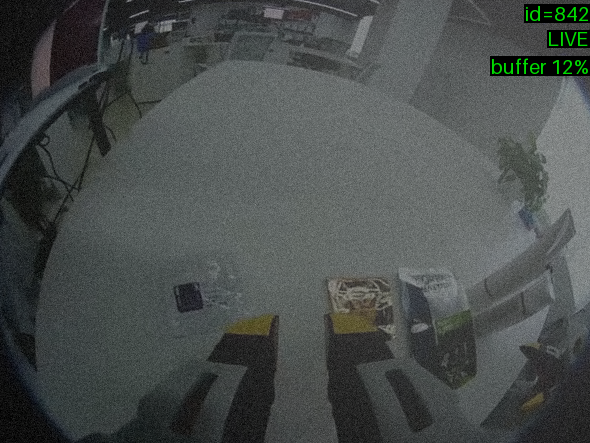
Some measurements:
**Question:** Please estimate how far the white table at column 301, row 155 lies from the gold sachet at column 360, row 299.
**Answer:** 19.9 centimeters

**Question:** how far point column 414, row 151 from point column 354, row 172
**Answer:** 24.8 centimeters

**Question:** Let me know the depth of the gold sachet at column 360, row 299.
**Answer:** 16.3 centimeters

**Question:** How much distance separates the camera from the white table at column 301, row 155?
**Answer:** 27.0 centimeters

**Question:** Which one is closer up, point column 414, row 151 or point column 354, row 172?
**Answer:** point column 354, row 172

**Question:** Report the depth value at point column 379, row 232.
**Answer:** 21.5 centimeters

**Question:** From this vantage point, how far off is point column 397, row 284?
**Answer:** 17.9 centimeters

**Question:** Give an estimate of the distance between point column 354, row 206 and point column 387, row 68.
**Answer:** 283.7 centimeters

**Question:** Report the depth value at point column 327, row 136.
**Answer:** 32.2 centimeters

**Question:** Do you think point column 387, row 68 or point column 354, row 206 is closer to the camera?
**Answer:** point column 354, row 206

